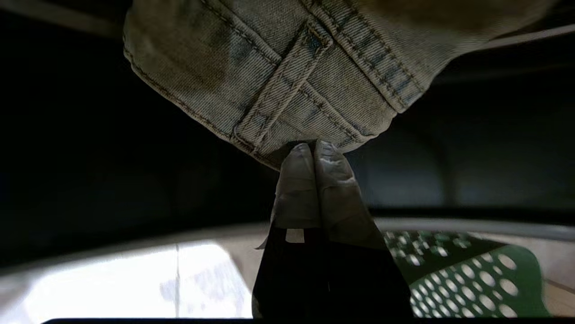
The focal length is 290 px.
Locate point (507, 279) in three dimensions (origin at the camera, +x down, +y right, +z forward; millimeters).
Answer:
(171, 315, 414)

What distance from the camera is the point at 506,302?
42.0cm

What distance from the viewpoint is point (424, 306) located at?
22.18 inches

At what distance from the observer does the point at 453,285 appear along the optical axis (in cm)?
49.5

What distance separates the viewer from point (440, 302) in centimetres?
52.7

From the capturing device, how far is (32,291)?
44.3cm

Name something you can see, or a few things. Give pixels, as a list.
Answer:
- clothes (287, 72)

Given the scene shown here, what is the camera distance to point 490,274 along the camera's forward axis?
435 millimetres

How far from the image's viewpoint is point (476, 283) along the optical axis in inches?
18.00

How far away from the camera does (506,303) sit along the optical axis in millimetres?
420
